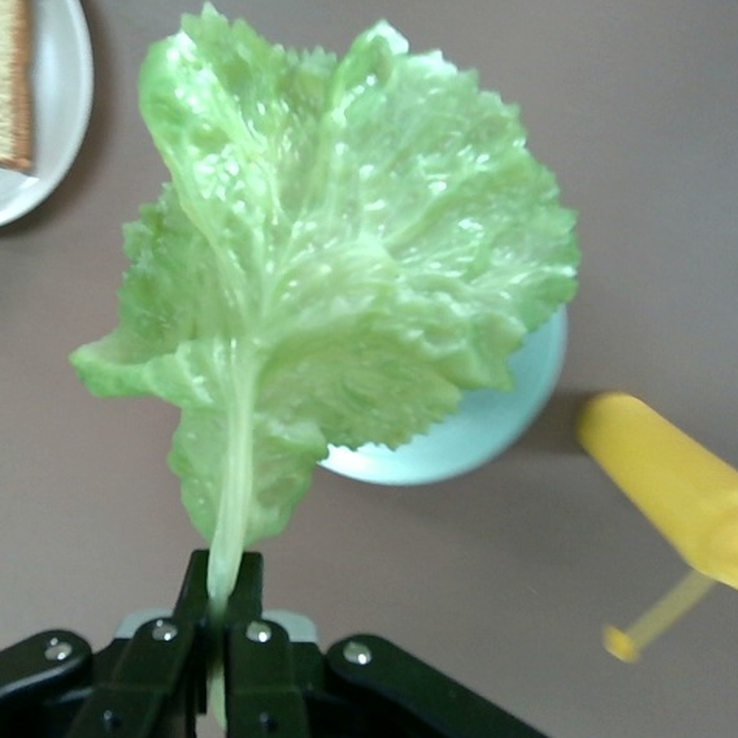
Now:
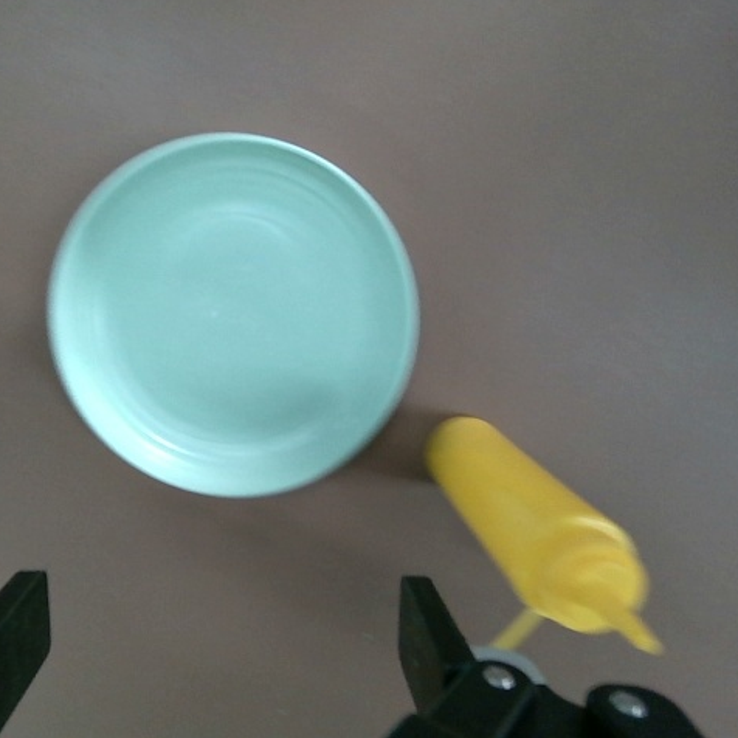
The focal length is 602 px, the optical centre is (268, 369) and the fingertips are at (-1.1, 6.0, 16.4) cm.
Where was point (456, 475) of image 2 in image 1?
[612, 451]
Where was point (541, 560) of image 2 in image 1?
[708, 531]
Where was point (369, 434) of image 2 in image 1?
[526, 422]
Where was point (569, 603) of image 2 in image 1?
[737, 569]
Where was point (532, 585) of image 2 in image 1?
[698, 552]
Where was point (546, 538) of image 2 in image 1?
[713, 514]
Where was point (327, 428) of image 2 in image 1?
[486, 421]
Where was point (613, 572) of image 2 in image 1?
out of view
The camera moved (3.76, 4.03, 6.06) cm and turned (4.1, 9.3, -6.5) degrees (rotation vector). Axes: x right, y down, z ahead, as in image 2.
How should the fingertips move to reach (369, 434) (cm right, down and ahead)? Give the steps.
Same point in image 1: (526, 422)
Lens distortion: small
With the camera's turn undone = (526, 422) rotated by (-4.1, -9.3, 6.5) degrees = (410, 484)
Parallax in y = 484 - 434 = 50 px
Pixels from centre = 484 - 369 = 115 px
Depth = (focal length × move down - pixels from centre × move ahead) / parallax = (602 × 4.03 - 115 × 6.06) / 50 = (2426.06 - 696.9) / 50 = 1729.16 / 50 = 34.6 cm
Right of the camera = (x - centre x) × depth / focal length = (369 - 268) × 34.6 / 602 = 5.8 cm
Down from the camera = (y - centre y) × depth / focal length = (434 - 369) × 34.6 / 602 = 3.7 cm
Offset = (right, down, depth) - fingertips = (5.8, 3.7, 34.6) - (-1.1, 6.0, 16.4) = (6.9, -2.3, 18.2) cm
If I closed now, would that point be between the fingertips? no
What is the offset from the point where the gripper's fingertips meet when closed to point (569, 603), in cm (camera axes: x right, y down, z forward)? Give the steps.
Same point in image 1: (737, 569)
Lens distortion: small
With the camera's turn undone = (737, 569) rotated by (-4.1, -9.3, 6.5) degrees = (582, 638)
Parallax in y = 638 - 603 = 35 px
Pixels from centre = 638 - 369 = 269 px
Depth = (focal length × move down - pixels from centre × move ahead) / parallax = (602 × 4.03 - 269 × 6.06) / 35 = (2426.06 - 1630.14) / 35 = 795.92 / 35 = 22.7 cm
Right of the camera ≈ 11.5 cm
Down from the camera ≈ 8.9 cm
Offset = (right, down, depth) - fingertips = (11.5, 8.9, 22.7) - (-1.1, 6.0, 16.4) = (12.6, 2.9, 6.3) cm
If I closed now, would that point be between the fingertips? no
